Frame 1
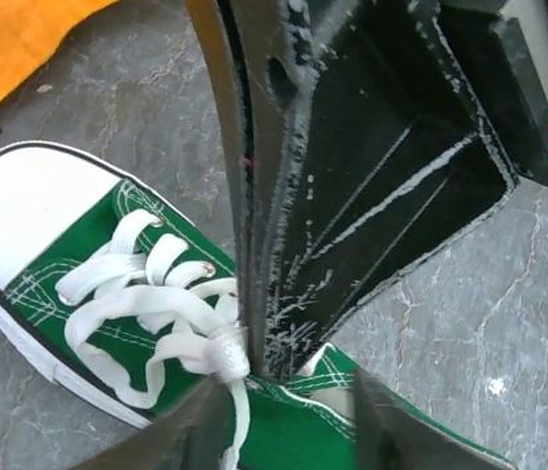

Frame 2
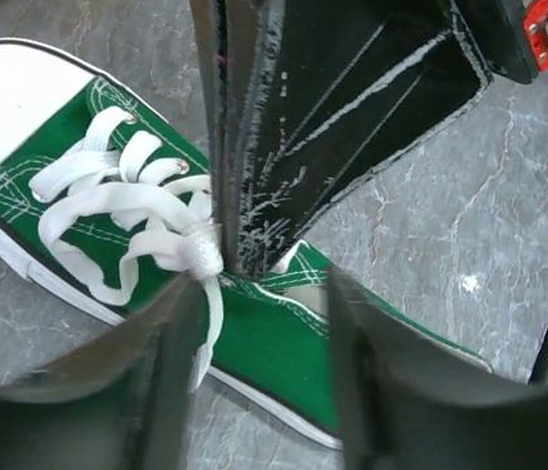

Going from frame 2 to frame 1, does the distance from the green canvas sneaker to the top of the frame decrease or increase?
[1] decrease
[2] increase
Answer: [2]
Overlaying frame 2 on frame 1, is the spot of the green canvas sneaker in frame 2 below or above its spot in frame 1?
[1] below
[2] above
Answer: [2]
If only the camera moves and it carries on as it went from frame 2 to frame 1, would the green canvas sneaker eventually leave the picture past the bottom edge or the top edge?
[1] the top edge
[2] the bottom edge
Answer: [2]
